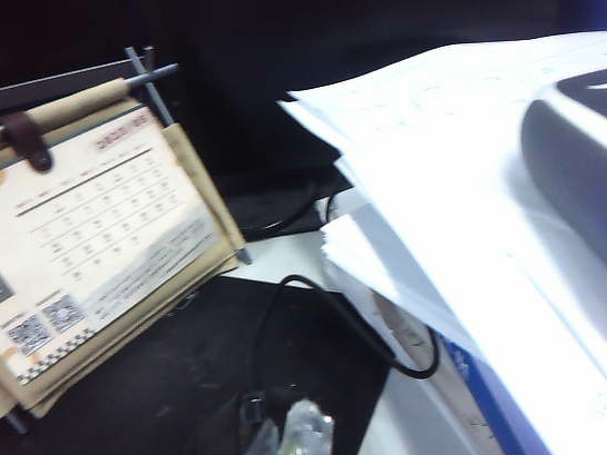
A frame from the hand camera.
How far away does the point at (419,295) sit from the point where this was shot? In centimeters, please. It's roughly 21.1 centimeters from the lens.
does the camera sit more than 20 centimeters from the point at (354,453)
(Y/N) Y
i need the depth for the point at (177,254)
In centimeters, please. The depth is 35.5 centimeters.
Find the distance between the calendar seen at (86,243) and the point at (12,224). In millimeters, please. They're about 40 millimeters apart.
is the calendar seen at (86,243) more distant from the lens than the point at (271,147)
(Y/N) N
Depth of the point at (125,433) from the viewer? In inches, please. The camera is 11.0 inches from the point at (125,433).
